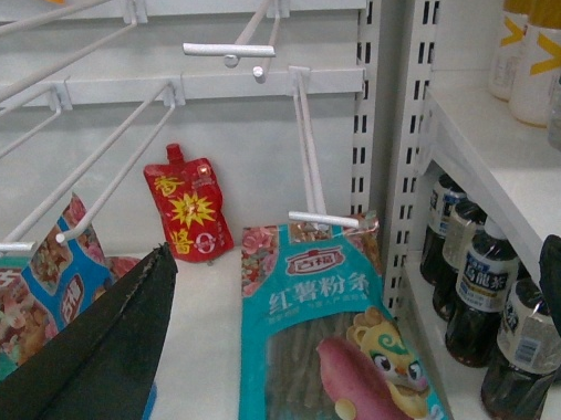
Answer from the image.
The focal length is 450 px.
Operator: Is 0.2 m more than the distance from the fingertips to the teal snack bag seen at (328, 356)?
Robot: No.
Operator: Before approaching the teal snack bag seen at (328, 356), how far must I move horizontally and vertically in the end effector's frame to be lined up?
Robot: Right by 0.005 m, down by 0.320 m.
